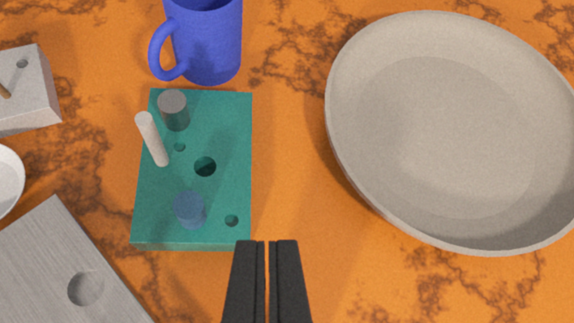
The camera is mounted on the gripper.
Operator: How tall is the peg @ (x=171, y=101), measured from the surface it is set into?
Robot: 3.0 cm.
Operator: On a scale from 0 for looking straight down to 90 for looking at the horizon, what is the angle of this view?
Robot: 26 degrees.
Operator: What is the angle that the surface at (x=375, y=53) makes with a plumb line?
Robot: 66 degrees.
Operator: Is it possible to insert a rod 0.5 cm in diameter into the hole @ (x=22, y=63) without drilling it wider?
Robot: Yes.
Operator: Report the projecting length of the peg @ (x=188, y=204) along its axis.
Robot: 3.2 cm.
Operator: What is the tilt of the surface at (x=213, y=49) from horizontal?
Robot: 90 degrees.
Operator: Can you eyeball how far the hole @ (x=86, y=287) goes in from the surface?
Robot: 1.0 cm.
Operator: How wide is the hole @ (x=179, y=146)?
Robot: 1.0 cm.
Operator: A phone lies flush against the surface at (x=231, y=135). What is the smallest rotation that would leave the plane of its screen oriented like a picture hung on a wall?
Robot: 90 degrees.
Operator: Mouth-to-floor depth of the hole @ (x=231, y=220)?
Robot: 0.7 cm.
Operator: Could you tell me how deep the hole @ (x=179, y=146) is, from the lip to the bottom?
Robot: 0.4 cm.
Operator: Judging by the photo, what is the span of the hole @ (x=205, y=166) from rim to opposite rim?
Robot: 1.9 cm.
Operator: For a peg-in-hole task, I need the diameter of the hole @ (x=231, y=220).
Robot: 1.1 cm.
